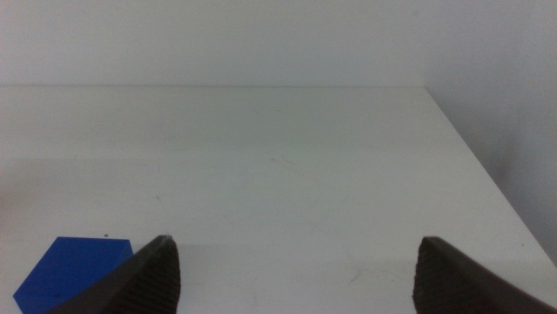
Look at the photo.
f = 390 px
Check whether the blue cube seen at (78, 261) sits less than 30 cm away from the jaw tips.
yes
